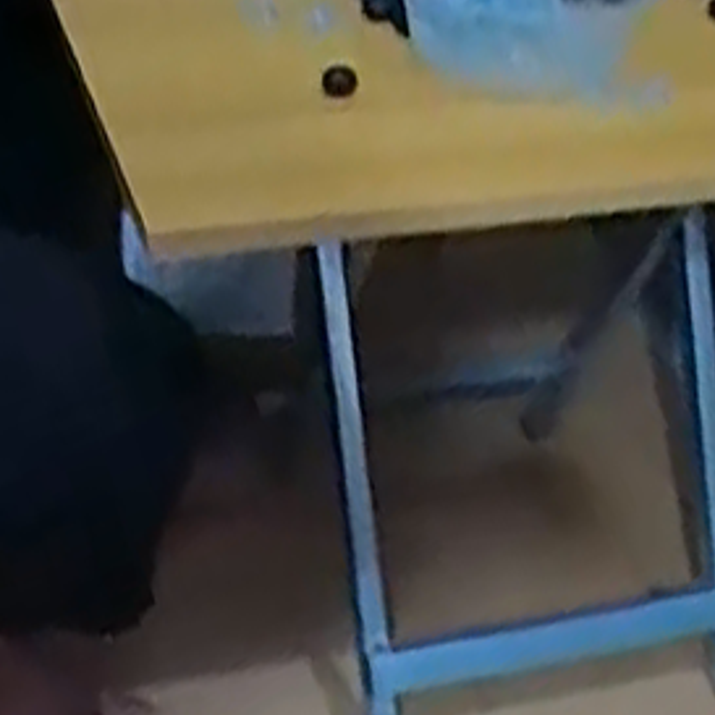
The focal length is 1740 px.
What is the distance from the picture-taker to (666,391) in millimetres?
1430

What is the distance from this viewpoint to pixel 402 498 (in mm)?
1389

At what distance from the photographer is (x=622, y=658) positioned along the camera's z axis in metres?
1.228

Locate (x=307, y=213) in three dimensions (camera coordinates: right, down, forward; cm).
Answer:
(-2.2, -6.4, 78.0)

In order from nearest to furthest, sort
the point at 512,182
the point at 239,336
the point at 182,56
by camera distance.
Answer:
the point at 512,182 → the point at 182,56 → the point at 239,336

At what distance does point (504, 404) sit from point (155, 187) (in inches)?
28.84

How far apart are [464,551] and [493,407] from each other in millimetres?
174

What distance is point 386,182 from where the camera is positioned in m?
0.802

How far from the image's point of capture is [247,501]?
1424 millimetres

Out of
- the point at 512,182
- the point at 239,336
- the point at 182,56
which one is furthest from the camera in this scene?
the point at 239,336

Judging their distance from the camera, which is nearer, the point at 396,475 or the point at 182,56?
the point at 182,56

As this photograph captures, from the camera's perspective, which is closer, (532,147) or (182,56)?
(532,147)

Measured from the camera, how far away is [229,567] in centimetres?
141.1

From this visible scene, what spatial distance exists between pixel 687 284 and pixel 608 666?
290 mm

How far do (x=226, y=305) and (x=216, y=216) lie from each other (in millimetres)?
570

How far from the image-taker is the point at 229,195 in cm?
79.0

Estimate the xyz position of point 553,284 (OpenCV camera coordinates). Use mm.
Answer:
(190, -71, 1679)

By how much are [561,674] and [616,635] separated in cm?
4.8

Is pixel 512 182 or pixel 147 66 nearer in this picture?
pixel 512 182

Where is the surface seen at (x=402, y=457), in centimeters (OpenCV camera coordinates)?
(3.6, 8.0, 139.6)

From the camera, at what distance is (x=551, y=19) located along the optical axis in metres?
1.019

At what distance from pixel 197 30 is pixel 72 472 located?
0.311m

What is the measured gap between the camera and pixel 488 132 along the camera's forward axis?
82.6 cm
